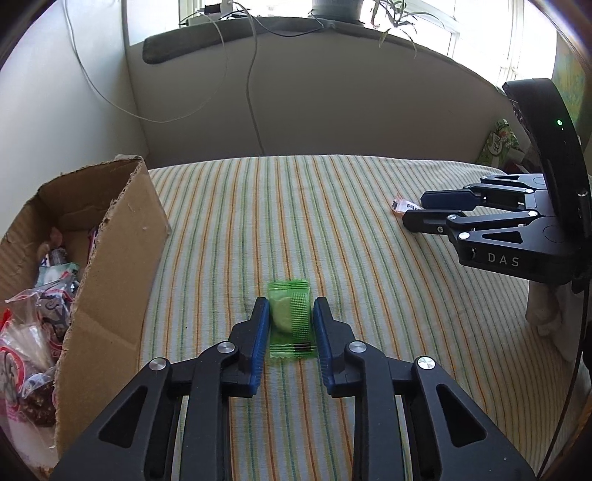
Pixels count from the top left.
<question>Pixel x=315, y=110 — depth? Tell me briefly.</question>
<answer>From the viewpoint of this photo, pixel x=315, y=110 is 47.8 centimetres away.</answer>
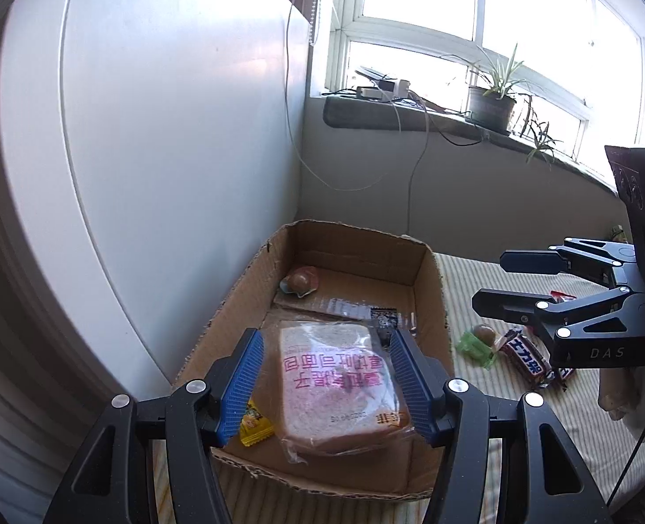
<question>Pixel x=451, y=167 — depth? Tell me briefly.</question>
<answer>From the viewpoint of this photo, pixel x=451, y=167 is 61.0 centimetres away.</answer>
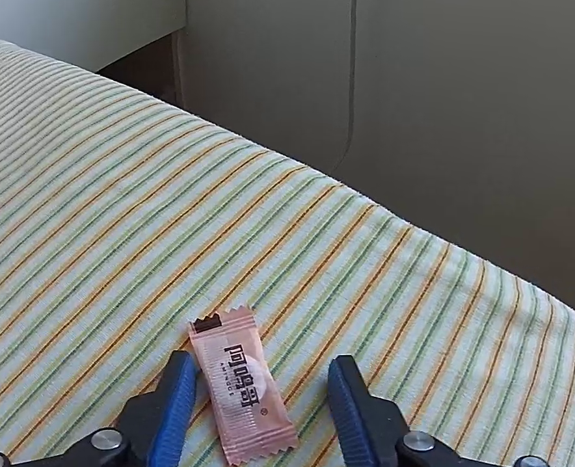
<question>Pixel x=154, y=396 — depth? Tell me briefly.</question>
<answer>From the viewpoint of this photo, pixel x=154, y=396 is 8.8 centimetres away.</answer>
